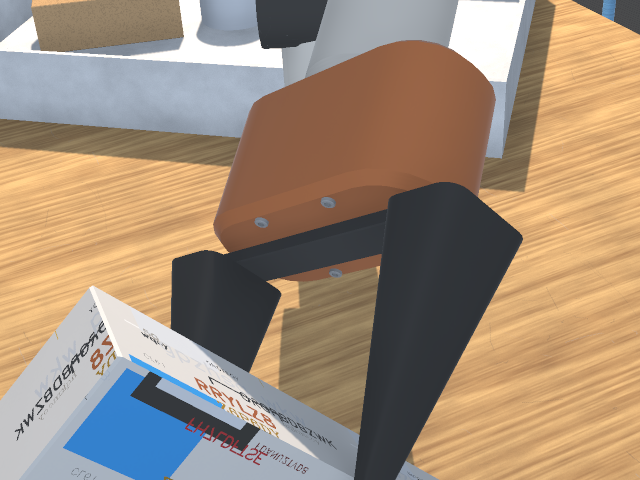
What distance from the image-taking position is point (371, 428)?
291 millimetres

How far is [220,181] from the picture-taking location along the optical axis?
90.3cm

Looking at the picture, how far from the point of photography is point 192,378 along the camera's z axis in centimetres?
26.6

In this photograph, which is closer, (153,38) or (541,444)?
(541,444)

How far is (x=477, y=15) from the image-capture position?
3.842ft

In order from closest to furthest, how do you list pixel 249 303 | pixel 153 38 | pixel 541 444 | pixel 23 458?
pixel 23 458 < pixel 249 303 < pixel 541 444 < pixel 153 38

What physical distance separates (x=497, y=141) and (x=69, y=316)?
676 mm

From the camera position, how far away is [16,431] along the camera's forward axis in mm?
262

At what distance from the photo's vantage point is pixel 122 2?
1.128 meters

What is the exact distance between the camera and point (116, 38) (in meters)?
1.150

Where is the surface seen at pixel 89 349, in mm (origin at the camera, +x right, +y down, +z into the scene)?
(-58, 28, 256)

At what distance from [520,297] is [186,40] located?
1.887 feet

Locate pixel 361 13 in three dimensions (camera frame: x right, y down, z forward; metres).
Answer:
(0.016, -0.085, 0.381)

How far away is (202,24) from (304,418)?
94.6 cm

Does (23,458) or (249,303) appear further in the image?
(249,303)

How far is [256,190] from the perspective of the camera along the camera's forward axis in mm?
365

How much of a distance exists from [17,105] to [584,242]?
56.8 centimetres

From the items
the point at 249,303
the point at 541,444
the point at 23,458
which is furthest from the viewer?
the point at 541,444

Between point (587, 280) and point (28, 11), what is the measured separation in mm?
791

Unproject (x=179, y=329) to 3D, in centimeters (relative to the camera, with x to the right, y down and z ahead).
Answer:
(-5.2, 3.3, 37.7)

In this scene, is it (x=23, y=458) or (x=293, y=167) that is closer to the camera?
(x=23, y=458)

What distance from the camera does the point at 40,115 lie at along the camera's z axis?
1.011 meters

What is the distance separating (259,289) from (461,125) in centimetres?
10.5
